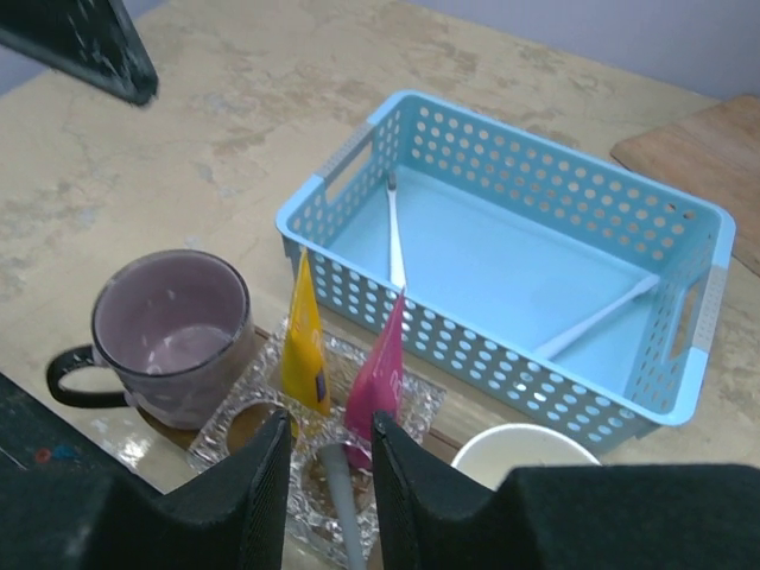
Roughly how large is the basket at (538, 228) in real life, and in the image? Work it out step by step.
Real span ≈ 29.7 cm
Opposite edges: (300, 188), (709, 350)
Span in pixels = √((709 − 300)² + (350 − 188)²) = 440 px
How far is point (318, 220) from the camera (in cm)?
42.6
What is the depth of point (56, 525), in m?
0.031
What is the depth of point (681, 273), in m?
0.410
